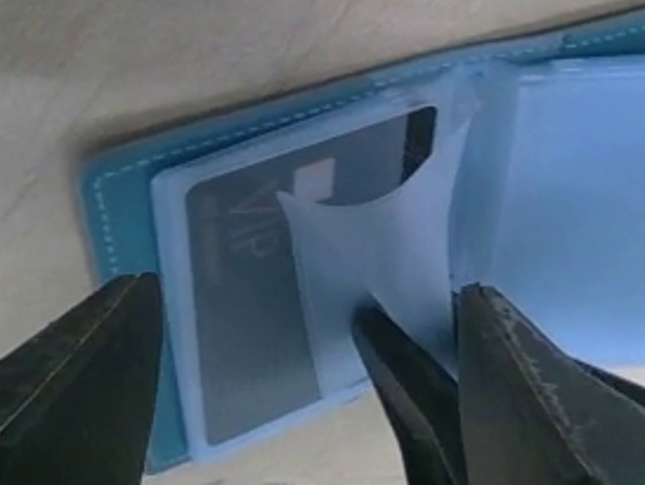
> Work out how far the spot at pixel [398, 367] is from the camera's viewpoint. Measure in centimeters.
Maybe 21.7 cm.
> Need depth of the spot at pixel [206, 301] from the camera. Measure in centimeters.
21.4 cm, roughly.
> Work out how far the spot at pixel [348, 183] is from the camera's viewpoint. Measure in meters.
I'd say 0.208 m.
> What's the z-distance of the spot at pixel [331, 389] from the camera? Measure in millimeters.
Maybe 250 mm.
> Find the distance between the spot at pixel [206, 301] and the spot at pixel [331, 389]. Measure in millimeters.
Close to 50 mm.
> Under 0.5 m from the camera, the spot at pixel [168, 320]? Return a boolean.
True
